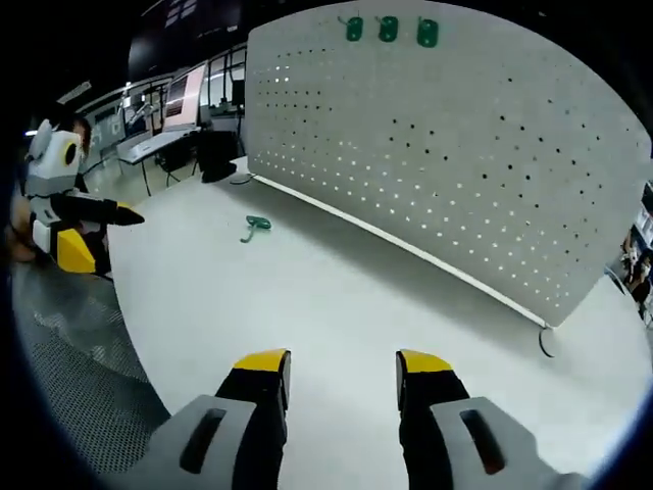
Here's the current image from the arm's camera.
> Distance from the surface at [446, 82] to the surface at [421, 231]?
0.209 m
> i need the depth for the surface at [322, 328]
0.212 m
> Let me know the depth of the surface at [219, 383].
0.149 m
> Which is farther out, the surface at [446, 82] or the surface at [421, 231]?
the surface at [421, 231]
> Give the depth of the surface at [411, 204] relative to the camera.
0.286 m
